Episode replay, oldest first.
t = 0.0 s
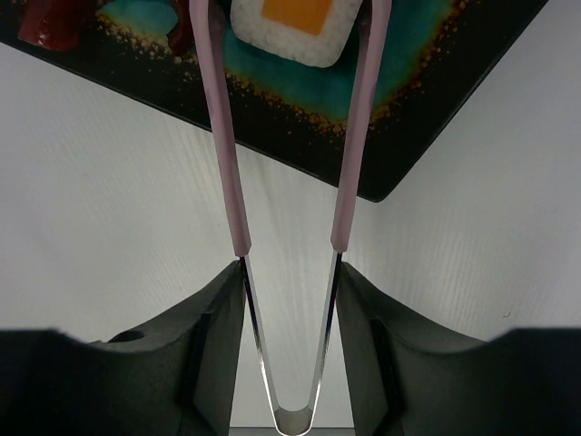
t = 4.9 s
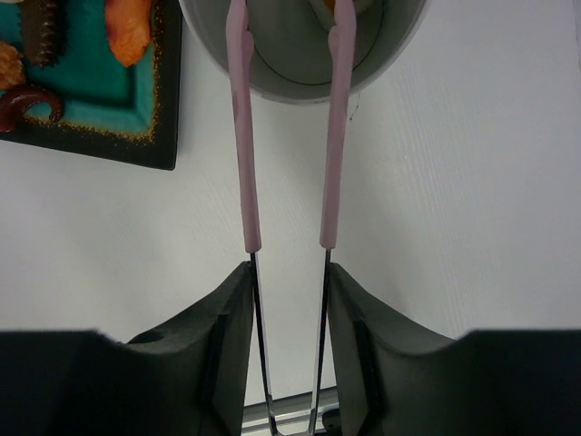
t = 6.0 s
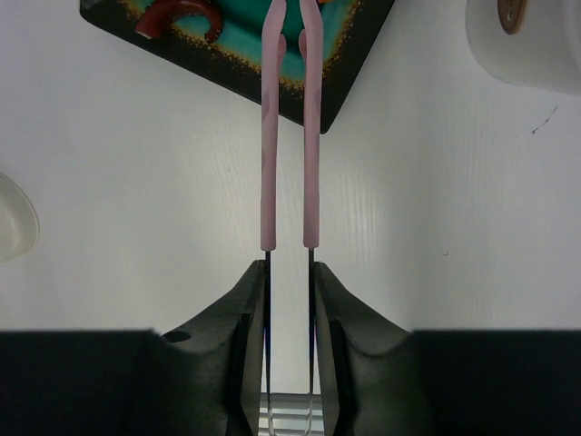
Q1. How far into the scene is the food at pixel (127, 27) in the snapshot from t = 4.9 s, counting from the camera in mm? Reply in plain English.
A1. The distance from the camera to the food at pixel (127, 27) in the snapshot from t = 4.9 s is 261 mm.

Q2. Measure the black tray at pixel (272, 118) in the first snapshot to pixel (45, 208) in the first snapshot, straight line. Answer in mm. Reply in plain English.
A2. Straight-line distance, the black tray at pixel (272, 118) in the first snapshot to pixel (45, 208) in the first snapshot: 157 mm.

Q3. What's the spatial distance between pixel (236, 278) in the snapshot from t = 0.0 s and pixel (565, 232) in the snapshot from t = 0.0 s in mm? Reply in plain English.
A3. Between pixel (236, 278) in the snapshot from t = 0.0 s and pixel (565, 232) in the snapshot from t = 0.0 s, the distance is 195 mm.

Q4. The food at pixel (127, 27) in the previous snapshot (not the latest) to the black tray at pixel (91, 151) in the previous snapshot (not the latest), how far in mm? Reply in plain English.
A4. As the crow flies, the food at pixel (127, 27) in the previous snapshot (not the latest) to the black tray at pixel (91, 151) in the previous snapshot (not the latest) is 111 mm.

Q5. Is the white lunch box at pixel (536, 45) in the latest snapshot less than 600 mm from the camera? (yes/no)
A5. yes

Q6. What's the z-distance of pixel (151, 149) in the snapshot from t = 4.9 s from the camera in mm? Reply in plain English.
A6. The picture puts pixel (151, 149) in the snapshot from t = 4.9 s at a depth of 311 mm.

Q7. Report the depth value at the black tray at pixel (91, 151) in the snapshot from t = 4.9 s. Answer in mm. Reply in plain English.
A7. The estimated depth of the black tray at pixel (91, 151) in the snapshot from t = 4.9 s from the camera is 311 mm.

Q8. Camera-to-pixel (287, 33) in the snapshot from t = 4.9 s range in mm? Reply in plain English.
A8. The z-distance from the camera to pixel (287, 33) in the snapshot from t = 4.9 s is 275 mm.

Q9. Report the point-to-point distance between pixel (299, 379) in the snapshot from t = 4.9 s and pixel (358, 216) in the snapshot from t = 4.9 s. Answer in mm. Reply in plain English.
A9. The actual distance between pixel (299, 379) in the snapshot from t = 4.9 s and pixel (358, 216) in the snapshot from t = 4.9 s is close to 225 mm.

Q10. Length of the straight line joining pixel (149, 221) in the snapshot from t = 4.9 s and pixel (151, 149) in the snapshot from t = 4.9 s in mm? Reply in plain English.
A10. Pixel (149, 221) in the snapshot from t = 4.9 s and pixel (151, 149) in the snapshot from t = 4.9 s sit about 83 mm from each other.

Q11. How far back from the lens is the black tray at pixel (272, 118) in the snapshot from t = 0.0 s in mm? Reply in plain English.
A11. The distance between the lens and the black tray at pixel (272, 118) in the snapshot from t = 0.0 s is 152 mm.

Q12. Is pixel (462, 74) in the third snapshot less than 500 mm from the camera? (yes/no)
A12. yes

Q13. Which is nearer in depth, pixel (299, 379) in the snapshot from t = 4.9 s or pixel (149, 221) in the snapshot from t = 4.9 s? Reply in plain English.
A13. Comparing how far pixel (299, 379) in the snapshot from t = 4.9 s and pixel (149, 221) in the snapshot from t = 4.9 s are from the camera, the nearer is pixel (149, 221) in the snapshot from t = 4.9 s.

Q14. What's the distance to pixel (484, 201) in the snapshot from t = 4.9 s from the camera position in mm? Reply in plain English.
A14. From where the picture was taken, pixel (484, 201) in the snapshot from t = 4.9 s is about 325 mm away.

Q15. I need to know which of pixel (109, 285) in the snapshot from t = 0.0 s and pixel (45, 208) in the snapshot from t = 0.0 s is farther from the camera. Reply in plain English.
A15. Out of pixel (109, 285) in the snapshot from t = 0.0 s and pixel (45, 208) in the snapshot from t = 0.0 s, the one further from the camera is pixel (109, 285) in the snapshot from t = 0.0 s.

